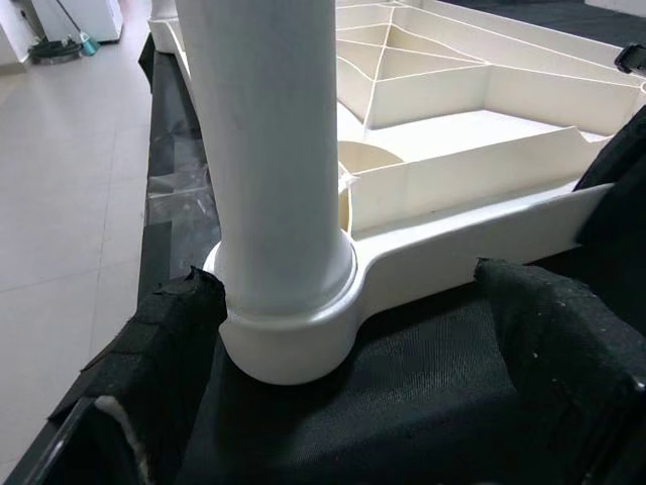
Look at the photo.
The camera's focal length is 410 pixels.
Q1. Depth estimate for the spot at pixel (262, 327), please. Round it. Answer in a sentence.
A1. The z-distance from the camera to the spot at pixel (262, 327) is 13 centimeters.

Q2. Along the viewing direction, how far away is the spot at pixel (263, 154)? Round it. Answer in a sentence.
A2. The spot at pixel (263, 154) appears at a camera distance of 11 centimeters.

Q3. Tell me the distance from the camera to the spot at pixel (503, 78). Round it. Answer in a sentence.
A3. Judging by eye, the spot at pixel (503, 78) is 31 centimeters from the camera.

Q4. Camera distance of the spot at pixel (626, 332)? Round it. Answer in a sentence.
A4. The estimated depth of the spot at pixel (626, 332) from the camera is 6 centimeters.

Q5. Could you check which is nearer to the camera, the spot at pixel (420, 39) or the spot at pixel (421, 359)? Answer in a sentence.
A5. Of the spot at pixel (420, 39) and the spot at pixel (421, 359), nearest the camera position is the spot at pixel (421, 359).

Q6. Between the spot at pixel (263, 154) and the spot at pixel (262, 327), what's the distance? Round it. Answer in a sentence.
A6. As the crow flies, the spot at pixel (263, 154) to the spot at pixel (262, 327) is 6 centimeters.

